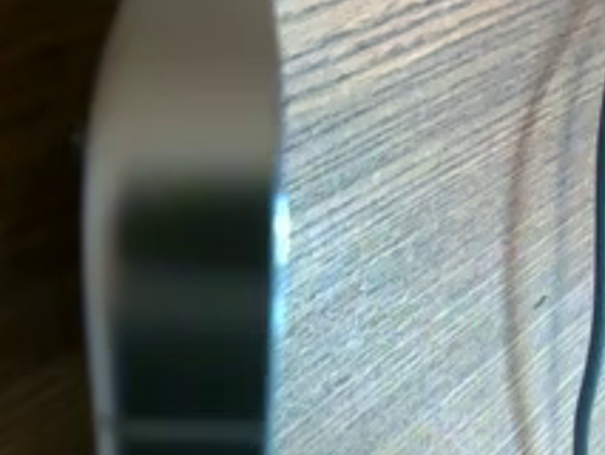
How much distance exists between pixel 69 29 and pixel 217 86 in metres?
0.050

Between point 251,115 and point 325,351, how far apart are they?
11.1cm

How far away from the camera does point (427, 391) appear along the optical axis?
0.192 meters

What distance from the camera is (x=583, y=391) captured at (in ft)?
0.862

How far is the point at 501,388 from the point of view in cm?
22.4

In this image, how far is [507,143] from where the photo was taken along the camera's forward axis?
180 mm

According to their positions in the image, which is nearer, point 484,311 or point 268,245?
point 268,245

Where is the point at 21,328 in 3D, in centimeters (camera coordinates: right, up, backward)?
(-3.1, -1.1, -9.9)

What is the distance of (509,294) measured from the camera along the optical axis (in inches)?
8.17

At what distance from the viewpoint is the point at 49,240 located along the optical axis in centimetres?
9.9

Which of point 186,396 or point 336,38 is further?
point 336,38

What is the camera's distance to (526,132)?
18.4 centimetres

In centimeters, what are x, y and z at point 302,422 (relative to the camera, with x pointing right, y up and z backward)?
(0.0, -3.3, -15.6)

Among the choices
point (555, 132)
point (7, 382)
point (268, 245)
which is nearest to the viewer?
point (268, 245)

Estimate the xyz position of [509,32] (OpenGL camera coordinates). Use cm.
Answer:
(3.5, 3.3, -16.5)

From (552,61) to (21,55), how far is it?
12.0 centimetres

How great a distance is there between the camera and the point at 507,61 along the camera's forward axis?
168 millimetres

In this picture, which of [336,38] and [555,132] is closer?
[336,38]

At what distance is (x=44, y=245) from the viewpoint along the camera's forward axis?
98 millimetres

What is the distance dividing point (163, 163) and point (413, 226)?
12.2cm

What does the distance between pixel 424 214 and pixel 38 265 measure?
83 millimetres

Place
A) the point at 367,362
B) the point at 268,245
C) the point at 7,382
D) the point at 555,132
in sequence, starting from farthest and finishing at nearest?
the point at 555,132, the point at 367,362, the point at 7,382, the point at 268,245

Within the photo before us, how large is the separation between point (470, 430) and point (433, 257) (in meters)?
0.065
